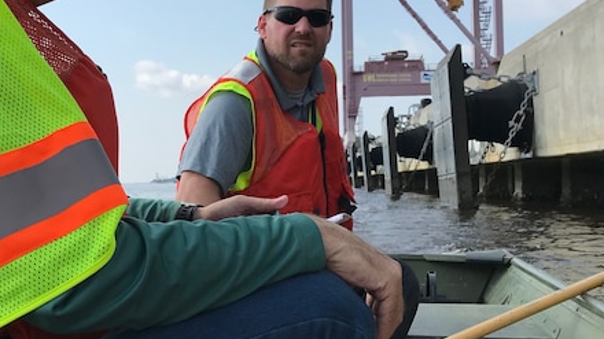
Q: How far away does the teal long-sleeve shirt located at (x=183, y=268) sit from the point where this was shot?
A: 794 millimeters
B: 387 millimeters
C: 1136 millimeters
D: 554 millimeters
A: C
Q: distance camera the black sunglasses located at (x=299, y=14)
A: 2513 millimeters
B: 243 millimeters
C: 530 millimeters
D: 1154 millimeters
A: A
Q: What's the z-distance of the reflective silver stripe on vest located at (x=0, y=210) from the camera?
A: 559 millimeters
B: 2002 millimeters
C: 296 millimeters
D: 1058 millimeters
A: D
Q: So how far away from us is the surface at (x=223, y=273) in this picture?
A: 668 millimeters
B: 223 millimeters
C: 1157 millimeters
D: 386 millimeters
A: C
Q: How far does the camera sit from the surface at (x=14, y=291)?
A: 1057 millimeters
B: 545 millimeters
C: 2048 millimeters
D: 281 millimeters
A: A
